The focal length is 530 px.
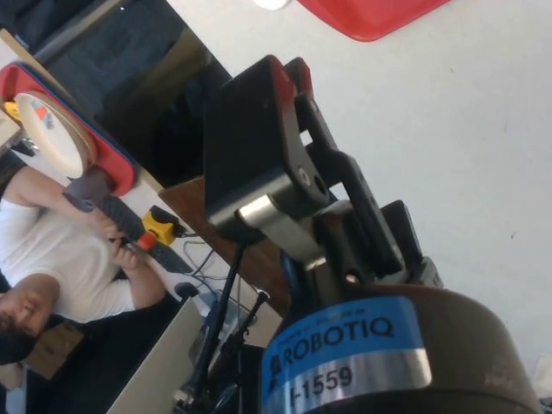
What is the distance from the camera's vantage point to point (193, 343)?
1.544 m

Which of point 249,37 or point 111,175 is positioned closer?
point 249,37

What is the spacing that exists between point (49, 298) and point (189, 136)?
789 mm

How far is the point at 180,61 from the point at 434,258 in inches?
48.81

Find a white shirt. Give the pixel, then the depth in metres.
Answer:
(58, 259), 1.833 metres

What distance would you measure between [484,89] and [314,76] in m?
0.200

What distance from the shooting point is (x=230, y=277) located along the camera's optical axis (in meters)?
1.150

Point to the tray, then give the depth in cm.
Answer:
(372, 10), 53.3 cm

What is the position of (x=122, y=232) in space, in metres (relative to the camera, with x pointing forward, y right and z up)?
(1.643, -0.475, -0.078)

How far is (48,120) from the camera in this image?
4.077 ft

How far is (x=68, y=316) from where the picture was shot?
189.3 centimetres

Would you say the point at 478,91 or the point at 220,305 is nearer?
the point at 478,91

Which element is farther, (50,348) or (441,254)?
(50,348)

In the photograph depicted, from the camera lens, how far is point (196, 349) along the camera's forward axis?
5.137ft

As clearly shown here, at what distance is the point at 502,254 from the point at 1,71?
1107 millimetres

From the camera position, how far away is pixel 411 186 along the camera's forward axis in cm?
70.3

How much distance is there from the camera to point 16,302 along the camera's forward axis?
1.749m

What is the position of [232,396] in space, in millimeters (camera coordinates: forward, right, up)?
(1071, -87, -383)

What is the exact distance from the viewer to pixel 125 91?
166.1cm
